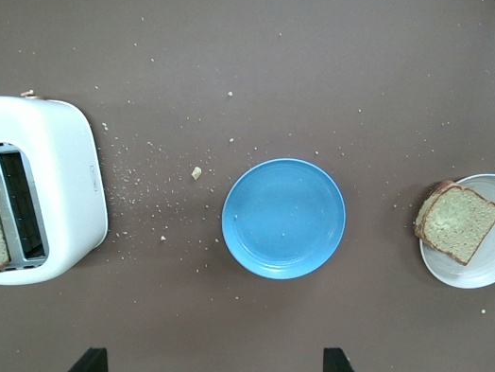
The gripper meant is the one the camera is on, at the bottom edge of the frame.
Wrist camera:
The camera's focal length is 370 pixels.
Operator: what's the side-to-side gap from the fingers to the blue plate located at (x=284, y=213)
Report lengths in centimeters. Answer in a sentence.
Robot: In the left-right direction, the blue plate located at (x=284, y=213) is displaced from the claw by 8.2 cm right.
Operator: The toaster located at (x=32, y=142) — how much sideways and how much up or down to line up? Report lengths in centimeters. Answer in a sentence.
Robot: The alignment correction needed for the toaster located at (x=32, y=142) in the gripper's frame is 22.3 cm left and 12.4 cm up.
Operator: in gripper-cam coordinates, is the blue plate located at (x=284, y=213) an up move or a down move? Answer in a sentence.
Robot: In the gripper's camera frame, the direction toward the blue plate located at (x=284, y=213) is up.
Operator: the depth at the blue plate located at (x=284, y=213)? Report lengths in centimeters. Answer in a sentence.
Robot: The picture puts the blue plate located at (x=284, y=213) at a depth of 59.7 cm.
